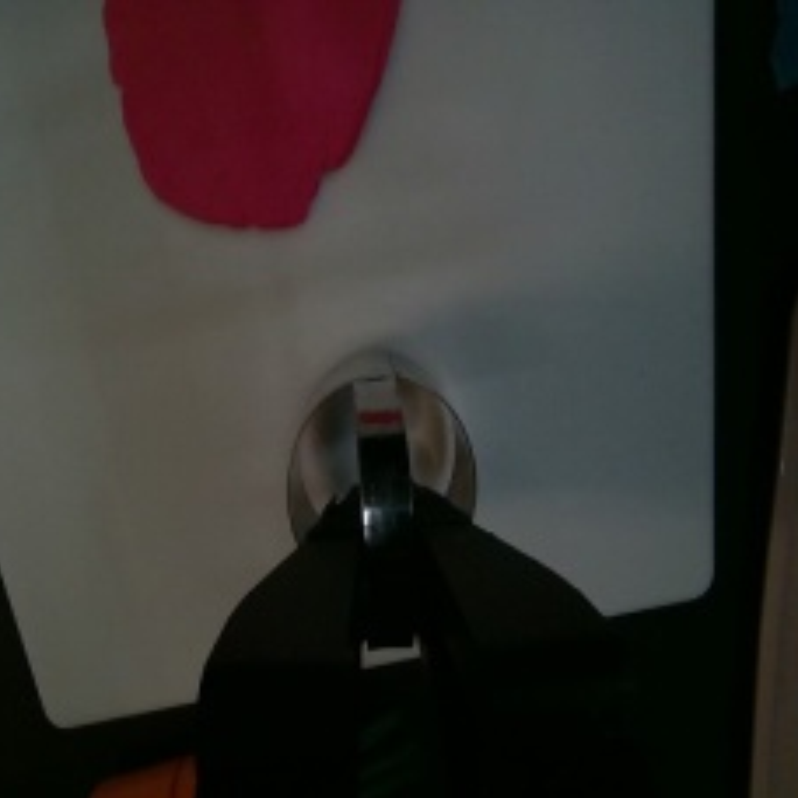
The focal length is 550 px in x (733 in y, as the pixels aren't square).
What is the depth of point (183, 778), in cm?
22.4
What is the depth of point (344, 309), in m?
0.197
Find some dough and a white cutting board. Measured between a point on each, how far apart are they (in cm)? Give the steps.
Dough: pixel (250, 106), depth ≈ 18.1 cm
White cutting board: pixel (554, 211), depth ≈ 18.8 cm
Difference across the image ≈ 10.7 cm
Depth difference = 18.8 - 18.1 = 0.7 cm
Total distance = √(difference across the image² + depth difference²) = √(10.7² + 0.7²) = 10.7 cm
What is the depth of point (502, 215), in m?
0.189
